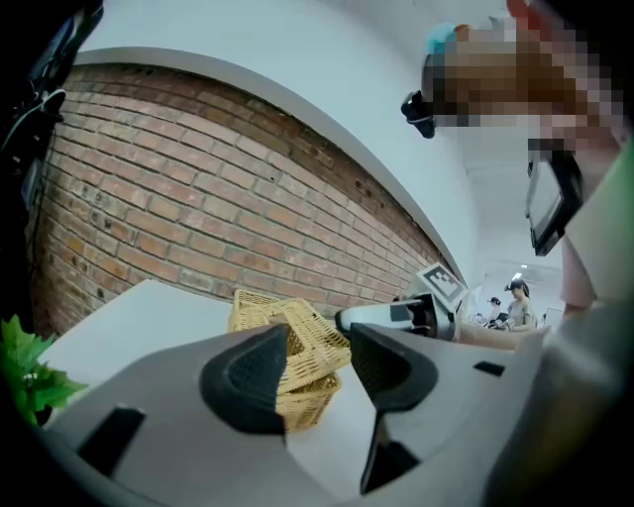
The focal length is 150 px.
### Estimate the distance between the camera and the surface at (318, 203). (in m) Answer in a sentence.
Relative to the camera, the surface at (318, 203) sits at a depth of 0.545 m.

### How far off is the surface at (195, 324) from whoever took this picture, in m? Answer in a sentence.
Looking through the camera, the surface at (195, 324) is about 0.265 m away.

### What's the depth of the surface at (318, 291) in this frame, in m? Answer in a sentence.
From the lens, the surface at (318, 291) is about 0.584 m away.

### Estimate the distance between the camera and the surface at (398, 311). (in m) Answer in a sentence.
Seen from the camera, the surface at (398, 311) lies at a depth of 0.140 m.

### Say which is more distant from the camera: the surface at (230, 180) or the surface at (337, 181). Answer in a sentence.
Ranking the surface at (230, 180) and the surface at (337, 181) by depth, the farther comes out as the surface at (337, 181).

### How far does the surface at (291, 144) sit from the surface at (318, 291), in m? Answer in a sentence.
The surface at (318, 291) and the surface at (291, 144) sit about 0.569 m from each other.

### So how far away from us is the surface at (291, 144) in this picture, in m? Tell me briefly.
The depth of the surface at (291, 144) is 0.467 m.

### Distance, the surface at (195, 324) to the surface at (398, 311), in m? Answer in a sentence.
As the crow flies, the surface at (195, 324) to the surface at (398, 311) is 0.397 m.

